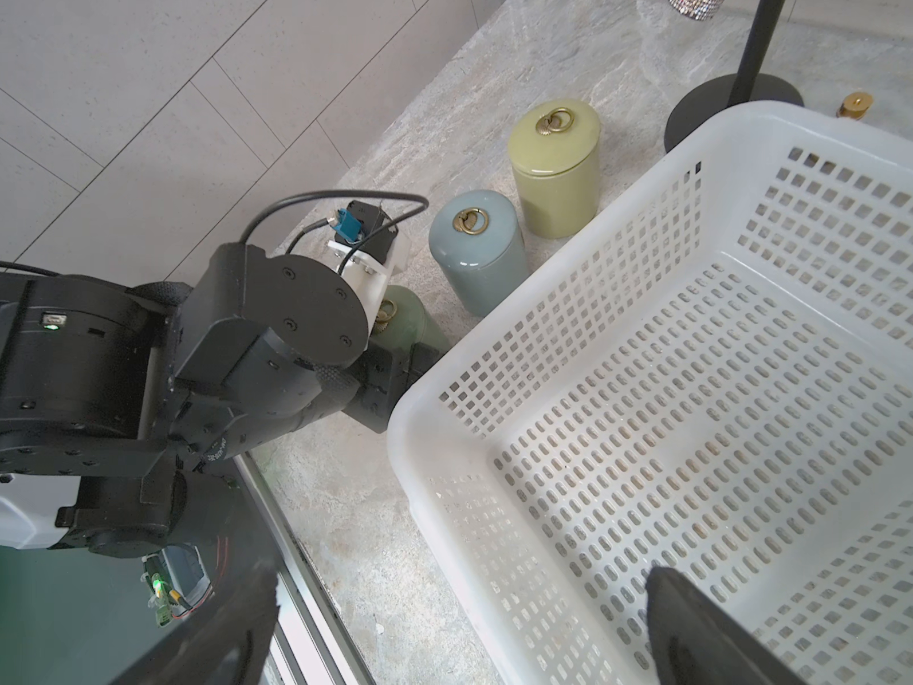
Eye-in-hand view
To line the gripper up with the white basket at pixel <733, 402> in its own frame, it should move 20.9 cm to the right and 7.3 cm down.
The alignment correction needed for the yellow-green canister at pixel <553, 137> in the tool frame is 7.6 cm to the right and 9.8 cm up.
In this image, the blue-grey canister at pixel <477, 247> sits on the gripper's right.
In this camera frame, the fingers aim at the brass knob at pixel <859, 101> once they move up.
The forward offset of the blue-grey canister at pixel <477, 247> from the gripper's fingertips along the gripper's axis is 25.9 cm.
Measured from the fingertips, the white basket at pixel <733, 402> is 29.2 cm away.
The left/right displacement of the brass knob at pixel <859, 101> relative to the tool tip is 31.1 cm to the right.
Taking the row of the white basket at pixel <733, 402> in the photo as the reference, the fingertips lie below it.
